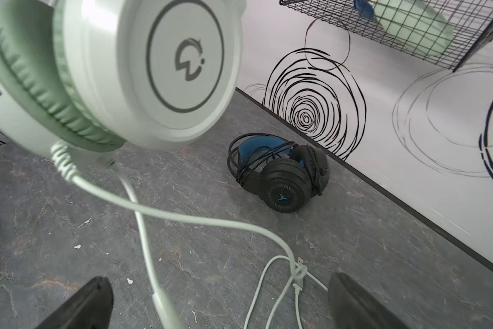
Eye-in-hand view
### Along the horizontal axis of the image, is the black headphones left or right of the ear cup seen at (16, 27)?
Right.

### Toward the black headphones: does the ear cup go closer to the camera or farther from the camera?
Farther.

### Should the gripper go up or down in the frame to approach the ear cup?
Up.

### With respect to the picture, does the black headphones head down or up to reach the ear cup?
Up.

